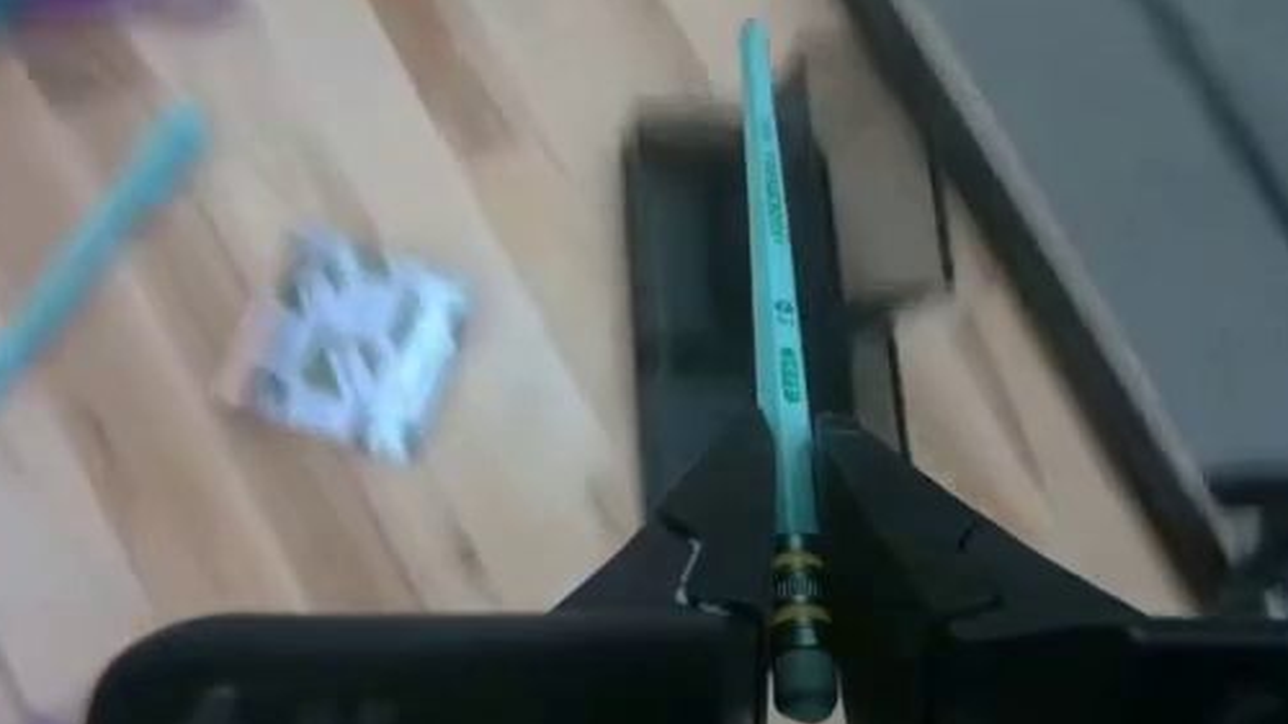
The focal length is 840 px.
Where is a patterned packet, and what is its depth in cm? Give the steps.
Location: (351, 336)
Edges: (254, 304), (443, 380)
Size in the image = sqrt((443 - 254)^2 + (380 - 304)^2) = 204 px
True size ≈ 7.9 cm
Depth = focal length * true size / size in the image = 840 * 7.9 / 204 = 32.5 cm
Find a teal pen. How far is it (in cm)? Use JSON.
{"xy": [155, 171], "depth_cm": 33.0}
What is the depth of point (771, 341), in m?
0.116
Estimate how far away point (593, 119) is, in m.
0.397
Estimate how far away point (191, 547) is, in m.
0.307
